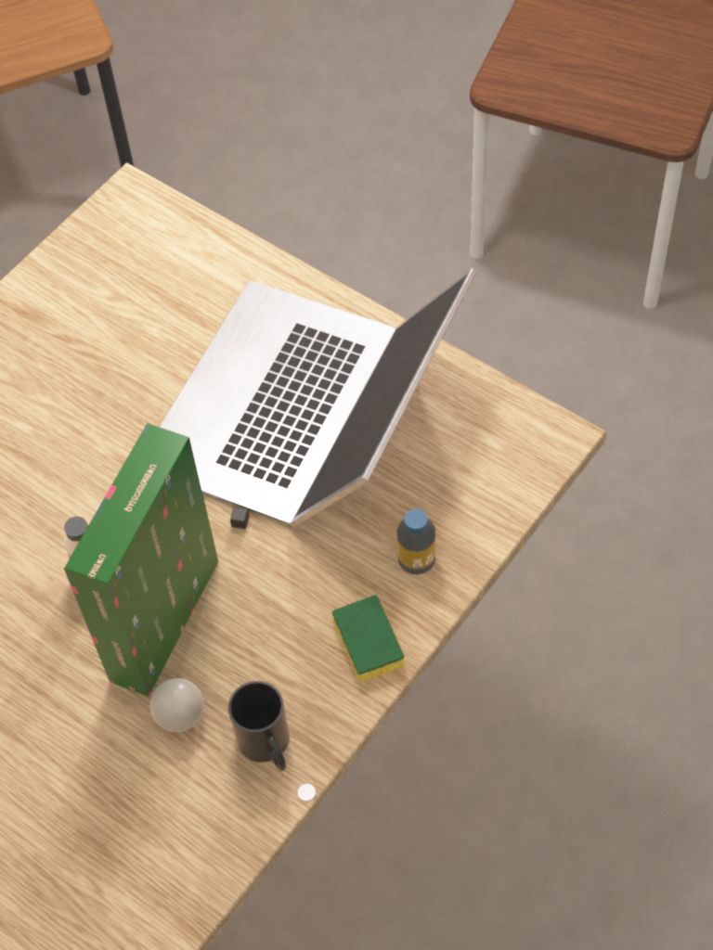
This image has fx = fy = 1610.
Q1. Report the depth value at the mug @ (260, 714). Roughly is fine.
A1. 2.0 m

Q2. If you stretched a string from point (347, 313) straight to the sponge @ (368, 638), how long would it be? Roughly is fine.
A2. 0.5 m

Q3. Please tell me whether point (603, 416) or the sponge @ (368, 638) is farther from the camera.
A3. point (603, 416)

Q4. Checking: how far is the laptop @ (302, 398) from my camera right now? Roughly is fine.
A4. 2.3 m

